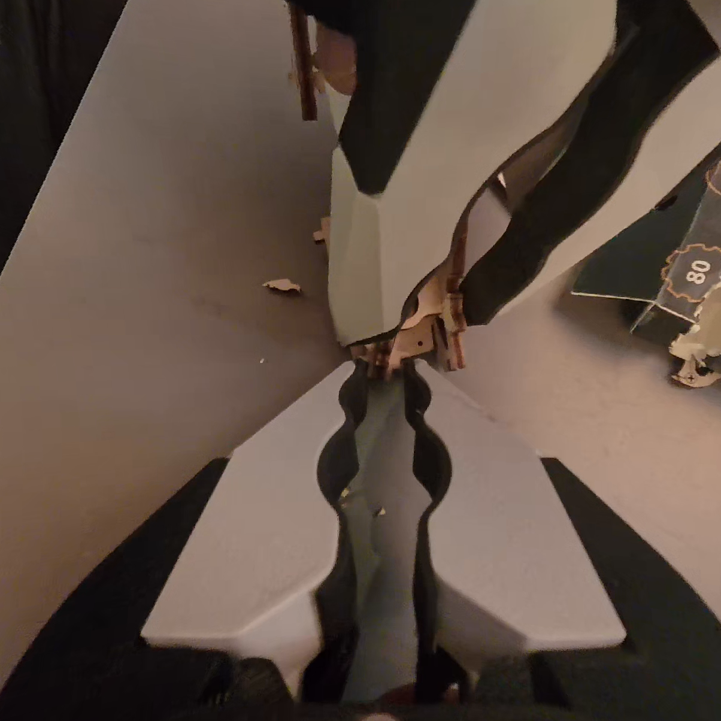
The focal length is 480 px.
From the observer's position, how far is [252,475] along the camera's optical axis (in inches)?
3.50

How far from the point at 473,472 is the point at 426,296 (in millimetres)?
70

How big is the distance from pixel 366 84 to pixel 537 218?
64 millimetres

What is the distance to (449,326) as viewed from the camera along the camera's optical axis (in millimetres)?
148

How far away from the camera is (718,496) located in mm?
143

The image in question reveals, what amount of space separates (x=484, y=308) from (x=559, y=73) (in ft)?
0.233

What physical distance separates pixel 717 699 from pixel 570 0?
87 millimetres

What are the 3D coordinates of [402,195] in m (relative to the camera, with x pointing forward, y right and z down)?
(0.084, 0.007, -0.027)

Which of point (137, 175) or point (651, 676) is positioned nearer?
point (651, 676)

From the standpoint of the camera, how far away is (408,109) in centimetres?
7.1

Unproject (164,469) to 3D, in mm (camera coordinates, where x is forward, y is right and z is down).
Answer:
(153, -61, 35)

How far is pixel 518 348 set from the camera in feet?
0.521

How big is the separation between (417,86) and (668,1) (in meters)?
0.054

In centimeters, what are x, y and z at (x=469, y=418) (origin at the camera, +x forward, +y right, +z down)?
(10.5, 2.5, 1.3)

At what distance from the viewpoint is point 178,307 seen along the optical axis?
167 millimetres

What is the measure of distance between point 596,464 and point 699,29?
0.364ft

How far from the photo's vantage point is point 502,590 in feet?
0.214

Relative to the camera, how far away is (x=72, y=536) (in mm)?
148

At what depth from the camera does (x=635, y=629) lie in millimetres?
59
